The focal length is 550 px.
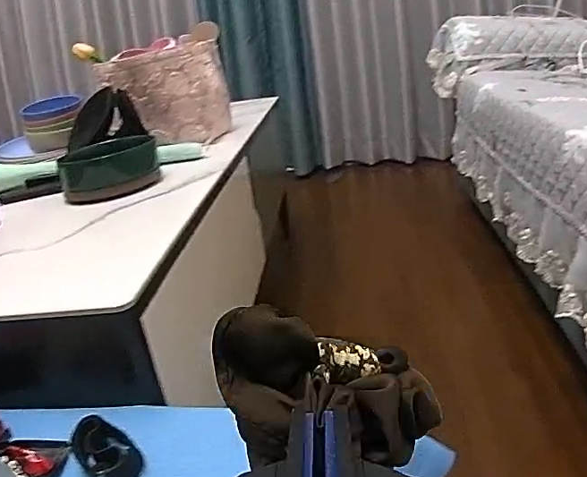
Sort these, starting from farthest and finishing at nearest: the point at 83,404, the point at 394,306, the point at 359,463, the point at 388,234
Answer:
the point at 388,234
the point at 394,306
the point at 83,404
the point at 359,463

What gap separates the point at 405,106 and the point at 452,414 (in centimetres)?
156.9

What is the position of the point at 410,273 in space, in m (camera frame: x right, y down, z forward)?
(0.280, 0.082, 1.299)

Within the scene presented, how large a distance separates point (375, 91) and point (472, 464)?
169.6cm

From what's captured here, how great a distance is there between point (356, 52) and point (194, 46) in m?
1.318

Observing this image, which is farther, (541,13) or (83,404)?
(541,13)

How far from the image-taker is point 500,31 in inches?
59.71

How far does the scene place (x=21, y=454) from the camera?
35.6 cm

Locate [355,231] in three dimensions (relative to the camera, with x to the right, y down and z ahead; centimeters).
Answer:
(18.0, -2.2, 159.1)

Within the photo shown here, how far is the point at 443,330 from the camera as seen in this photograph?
1.052 m

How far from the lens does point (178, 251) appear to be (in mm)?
511

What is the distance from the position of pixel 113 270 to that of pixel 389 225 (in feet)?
4.051

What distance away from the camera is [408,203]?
69.87 inches

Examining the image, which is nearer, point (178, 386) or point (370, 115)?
point (178, 386)

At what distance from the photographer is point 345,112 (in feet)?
7.141

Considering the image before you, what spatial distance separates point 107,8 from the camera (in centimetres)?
204.7

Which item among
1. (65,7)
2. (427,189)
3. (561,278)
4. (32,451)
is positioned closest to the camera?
(32,451)

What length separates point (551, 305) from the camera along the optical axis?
0.920 meters

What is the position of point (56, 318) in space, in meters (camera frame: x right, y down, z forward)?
(-0.184, 0.058, 0.396)

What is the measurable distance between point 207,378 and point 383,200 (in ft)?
4.412

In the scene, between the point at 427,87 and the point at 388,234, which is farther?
the point at 427,87

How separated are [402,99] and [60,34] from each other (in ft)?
4.773

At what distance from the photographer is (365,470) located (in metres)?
0.095
